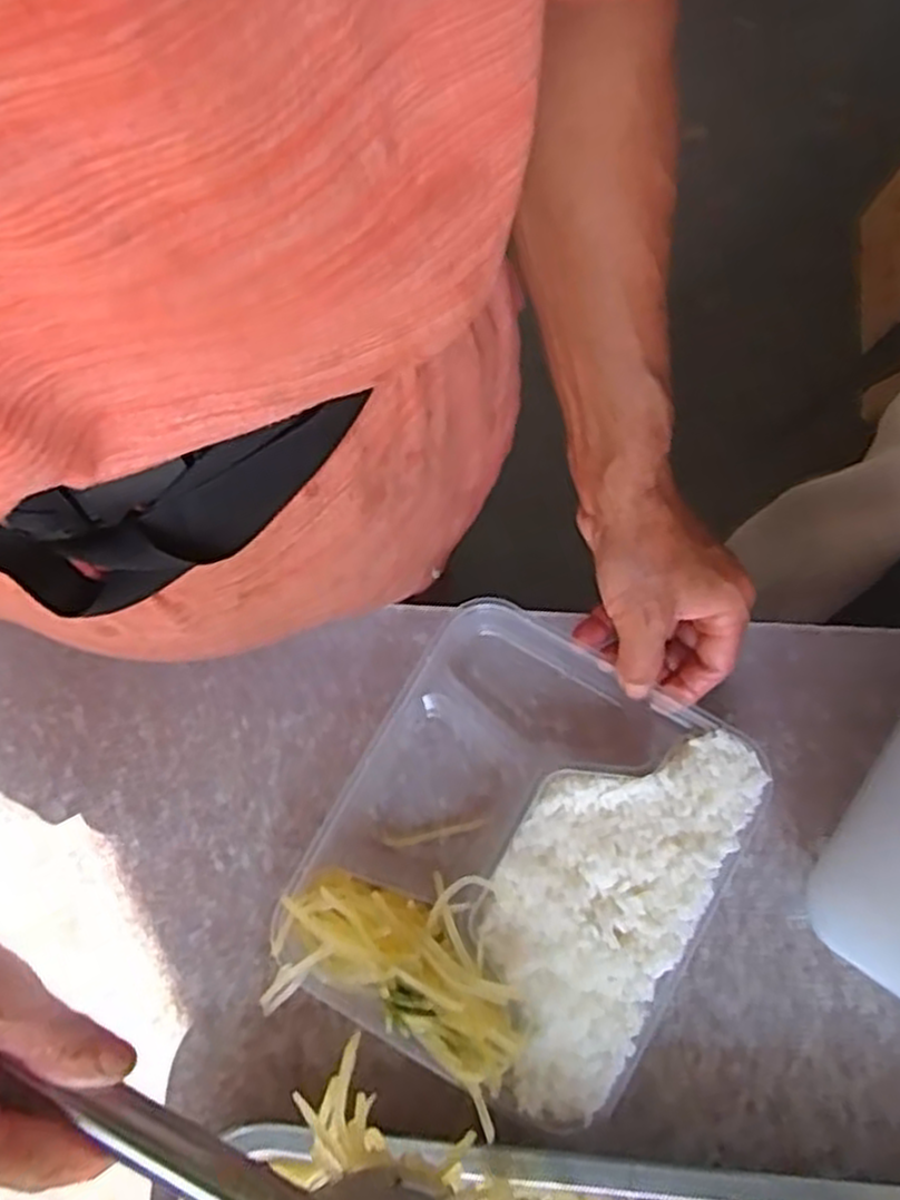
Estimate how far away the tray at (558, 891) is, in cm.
42.3
